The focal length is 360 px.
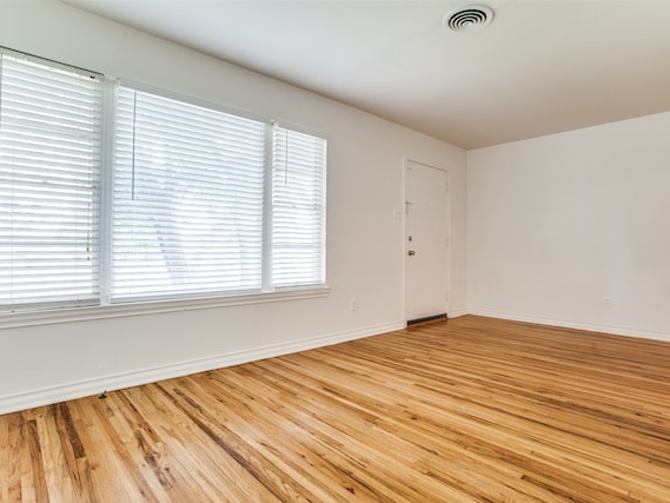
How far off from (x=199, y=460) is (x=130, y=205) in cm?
179

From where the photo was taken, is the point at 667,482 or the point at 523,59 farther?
the point at 523,59

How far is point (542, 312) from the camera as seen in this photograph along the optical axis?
4.99 m

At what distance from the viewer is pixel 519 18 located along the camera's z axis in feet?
7.92

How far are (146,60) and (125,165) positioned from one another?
0.81 metres

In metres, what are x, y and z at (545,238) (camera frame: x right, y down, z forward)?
(2.90, -0.18, 4.98)

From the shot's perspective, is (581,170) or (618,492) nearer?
(618,492)

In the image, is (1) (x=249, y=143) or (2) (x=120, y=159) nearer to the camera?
(2) (x=120, y=159)

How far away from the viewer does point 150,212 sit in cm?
270

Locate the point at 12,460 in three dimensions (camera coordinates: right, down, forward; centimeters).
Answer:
(-150, 97, 170)

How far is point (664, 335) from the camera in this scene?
13.3 feet

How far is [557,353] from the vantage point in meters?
3.48

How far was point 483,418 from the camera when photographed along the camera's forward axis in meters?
2.12

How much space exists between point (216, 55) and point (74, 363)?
2.52 metres

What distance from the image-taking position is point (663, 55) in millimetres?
2872

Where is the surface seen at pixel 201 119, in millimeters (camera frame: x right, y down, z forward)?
(-1075, -1066, 2945)

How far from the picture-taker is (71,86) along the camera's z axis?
7.82 feet

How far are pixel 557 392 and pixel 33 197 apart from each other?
367 centimetres

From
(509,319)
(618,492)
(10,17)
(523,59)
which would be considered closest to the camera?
(618,492)

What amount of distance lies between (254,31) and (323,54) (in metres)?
0.56

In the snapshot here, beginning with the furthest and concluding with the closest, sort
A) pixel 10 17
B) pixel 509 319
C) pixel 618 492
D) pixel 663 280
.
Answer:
pixel 509 319 > pixel 663 280 > pixel 10 17 > pixel 618 492

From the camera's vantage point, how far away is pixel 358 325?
4131mm

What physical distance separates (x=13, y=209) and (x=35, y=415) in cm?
123
